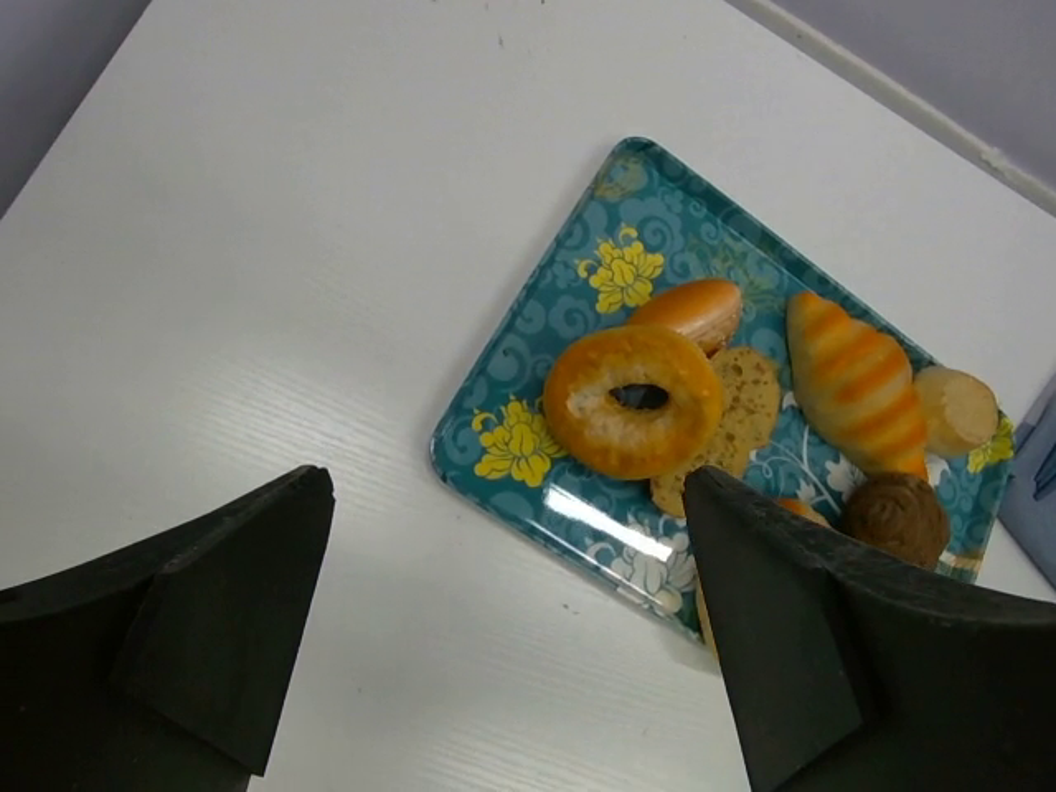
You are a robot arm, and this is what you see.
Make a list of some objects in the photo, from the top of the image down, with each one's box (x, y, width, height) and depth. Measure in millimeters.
1. teal floral tray: [431, 139, 582, 495], 429 mm
2. small orange bread bun: [627, 279, 115, 76], 373 mm
3. small orange bread bun: [543, 325, 180, 155], 354 mm
4. bread slice: [650, 346, 130, 172], 385 mm
5. beige round pastry: [914, 366, 86, 93], 434 mm
6. beige round pastry: [840, 472, 110, 99], 378 mm

